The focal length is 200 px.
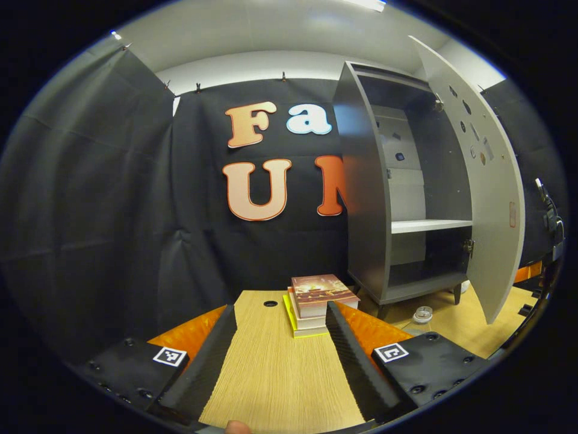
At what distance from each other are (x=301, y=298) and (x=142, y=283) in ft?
1.970

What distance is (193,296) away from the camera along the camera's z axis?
0.787m

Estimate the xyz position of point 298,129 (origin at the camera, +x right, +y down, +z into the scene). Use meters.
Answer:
(0.056, -0.506, 0.888)

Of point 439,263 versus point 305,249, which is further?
point 305,249

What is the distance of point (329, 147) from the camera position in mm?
871

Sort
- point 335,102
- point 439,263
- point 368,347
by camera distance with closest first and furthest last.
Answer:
point 368,347 → point 439,263 → point 335,102

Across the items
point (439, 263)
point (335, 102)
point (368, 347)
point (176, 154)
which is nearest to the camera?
point (368, 347)

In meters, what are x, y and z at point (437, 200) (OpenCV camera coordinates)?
(0.604, -0.079, 0.609)

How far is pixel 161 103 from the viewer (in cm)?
71.2

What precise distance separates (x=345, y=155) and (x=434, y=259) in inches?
23.70

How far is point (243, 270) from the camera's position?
89.2 centimetres

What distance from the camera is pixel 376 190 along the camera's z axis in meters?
0.472

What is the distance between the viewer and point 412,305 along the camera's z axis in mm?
490

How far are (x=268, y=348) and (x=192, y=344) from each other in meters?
0.416

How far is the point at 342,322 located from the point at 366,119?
0.545 meters

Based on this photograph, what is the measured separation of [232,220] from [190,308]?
53.9 centimetres

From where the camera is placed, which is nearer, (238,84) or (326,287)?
(326,287)

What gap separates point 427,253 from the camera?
0.646 meters

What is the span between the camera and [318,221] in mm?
858

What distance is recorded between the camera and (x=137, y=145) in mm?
582

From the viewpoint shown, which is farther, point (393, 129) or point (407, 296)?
point (393, 129)

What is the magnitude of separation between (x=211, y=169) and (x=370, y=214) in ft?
2.528

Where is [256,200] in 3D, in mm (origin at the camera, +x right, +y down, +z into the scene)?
(-150, -87, 874)
